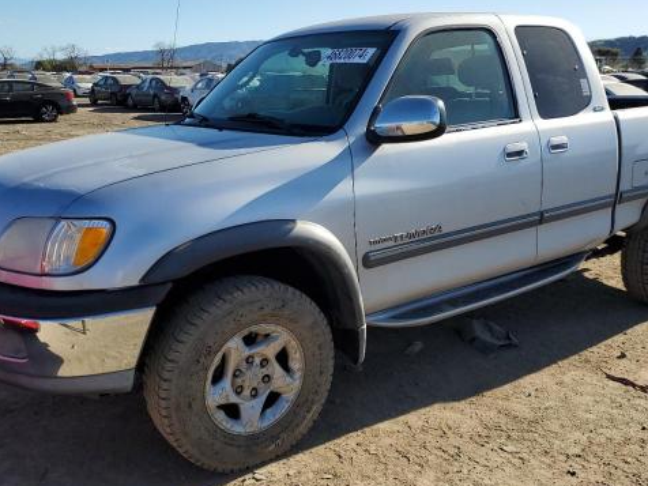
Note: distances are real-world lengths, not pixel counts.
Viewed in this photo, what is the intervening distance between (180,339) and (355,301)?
846mm

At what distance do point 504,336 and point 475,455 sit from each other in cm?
142

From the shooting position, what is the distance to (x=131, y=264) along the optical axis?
260 cm

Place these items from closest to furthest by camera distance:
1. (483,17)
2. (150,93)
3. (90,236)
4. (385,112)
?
(90,236) → (385,112) → (483,17) → (150,93)

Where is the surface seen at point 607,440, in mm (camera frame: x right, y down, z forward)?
(1355, 942, 3299)

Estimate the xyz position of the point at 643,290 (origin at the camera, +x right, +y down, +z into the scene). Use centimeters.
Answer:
(225, 34, 487)

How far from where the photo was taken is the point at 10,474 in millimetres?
3078

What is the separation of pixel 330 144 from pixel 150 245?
3.17 feet

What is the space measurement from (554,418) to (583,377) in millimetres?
570

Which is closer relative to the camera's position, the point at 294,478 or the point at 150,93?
the point at 294,478

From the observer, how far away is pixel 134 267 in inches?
103

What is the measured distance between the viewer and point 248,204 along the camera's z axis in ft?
9.36

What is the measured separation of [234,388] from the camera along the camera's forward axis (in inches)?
117

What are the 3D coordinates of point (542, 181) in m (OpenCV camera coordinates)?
(1.22, -0.34, 3.88)

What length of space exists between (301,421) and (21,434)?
1.37m

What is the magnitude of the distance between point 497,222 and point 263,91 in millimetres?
1471

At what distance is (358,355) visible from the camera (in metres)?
3.31

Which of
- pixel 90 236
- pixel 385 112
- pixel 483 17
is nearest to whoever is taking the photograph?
pixel 90 236

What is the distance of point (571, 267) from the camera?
4.29 meters

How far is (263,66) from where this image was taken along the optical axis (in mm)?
4103

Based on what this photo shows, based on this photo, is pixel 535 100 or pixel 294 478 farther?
pixel 535 100

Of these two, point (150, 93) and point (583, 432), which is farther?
point (150, 93)

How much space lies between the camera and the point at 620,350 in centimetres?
434
